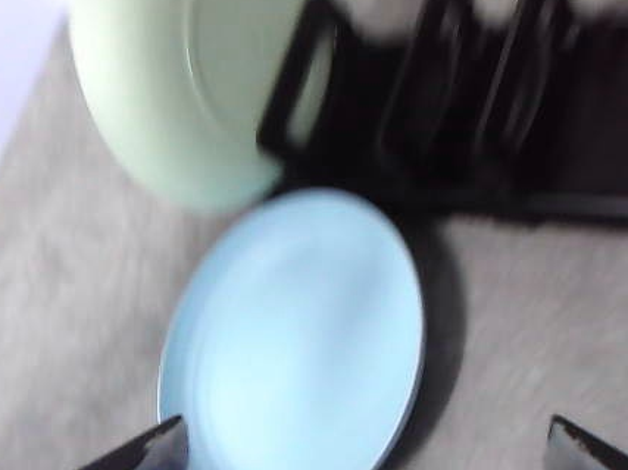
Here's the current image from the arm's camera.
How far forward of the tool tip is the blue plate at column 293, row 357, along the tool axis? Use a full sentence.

The blue plate at column 293, row 357 lies ahead of the gripper tips, along the gripper axis, by 251 millimeters.

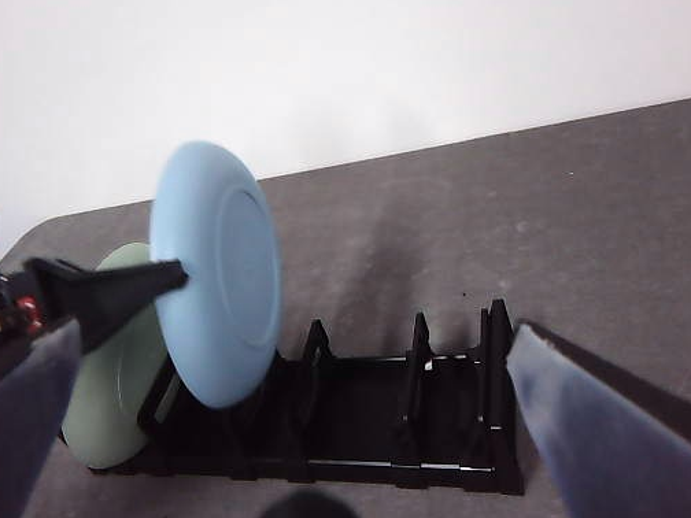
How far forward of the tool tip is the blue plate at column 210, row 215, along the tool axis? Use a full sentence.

The blue plate at column 210, row 215 lies ahead of the gripper tips, along the gripper axis, by 274 millimeters.

